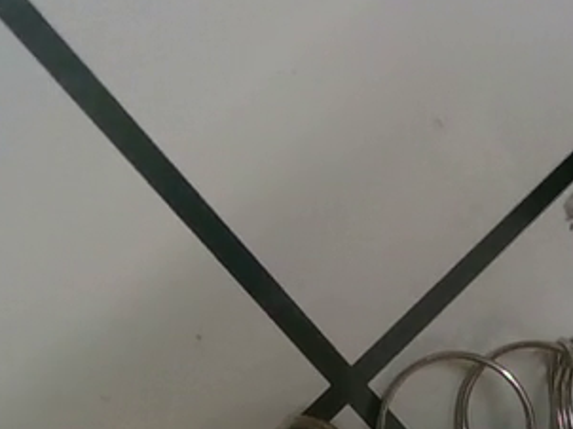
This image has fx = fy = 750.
<question>Given 20 cm, is the spot at pixel 186,124 nearer the camera than that? True or false?</question>
<answer>True.</answer>
<question>In this picture, how far from the camera is the spot at pixel 116,331?</question>
<answer>About 9.8 cm.</answer>
<question>I'd like the distance from the camera to the spot at pixel 467,118.</question>
<answer>About 10.9 cm.</answer>
